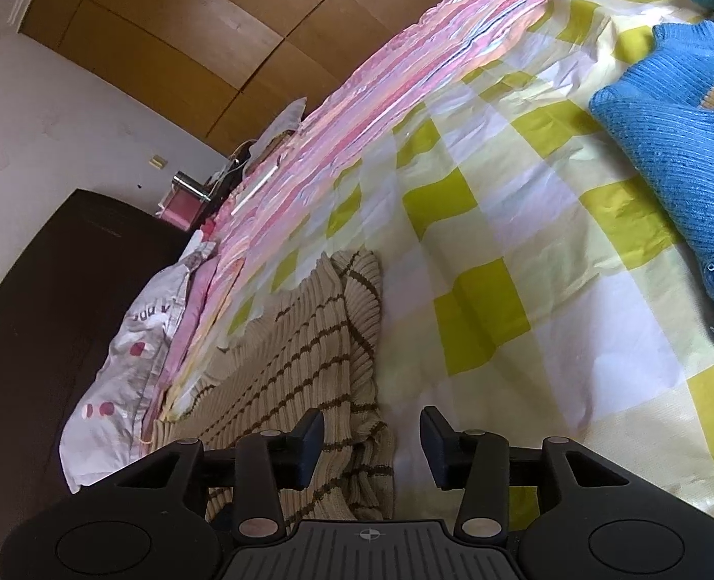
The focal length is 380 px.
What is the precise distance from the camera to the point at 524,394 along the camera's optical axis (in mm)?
152

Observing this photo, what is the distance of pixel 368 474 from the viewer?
7.07 inches

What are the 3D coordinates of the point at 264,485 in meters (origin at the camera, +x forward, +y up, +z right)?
(0.066, -0.038, -0.019)

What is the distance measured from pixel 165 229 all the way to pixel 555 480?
164.5 cm

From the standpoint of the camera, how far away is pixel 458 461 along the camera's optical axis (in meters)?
0.085

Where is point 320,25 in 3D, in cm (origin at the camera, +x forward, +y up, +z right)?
(168.9, 143.3, -20.8)

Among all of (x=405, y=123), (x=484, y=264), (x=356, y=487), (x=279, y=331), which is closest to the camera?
(x=356, y=487)

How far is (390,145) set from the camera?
42.1 cm

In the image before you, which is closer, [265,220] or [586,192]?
[586,192]

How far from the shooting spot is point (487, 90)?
0.325m

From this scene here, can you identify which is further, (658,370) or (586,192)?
(586,192)

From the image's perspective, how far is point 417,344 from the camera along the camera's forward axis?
22.0 centimetres

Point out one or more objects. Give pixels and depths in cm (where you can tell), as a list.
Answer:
- blue jumper [692, 140]
- checked bedsheet [498, 217]: 22.3 cm

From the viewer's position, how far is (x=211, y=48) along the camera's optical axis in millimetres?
1729

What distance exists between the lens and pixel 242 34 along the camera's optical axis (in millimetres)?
1692

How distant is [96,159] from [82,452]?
1529mm

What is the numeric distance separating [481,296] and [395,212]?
0.445 ft

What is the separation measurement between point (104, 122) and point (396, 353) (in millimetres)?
2229
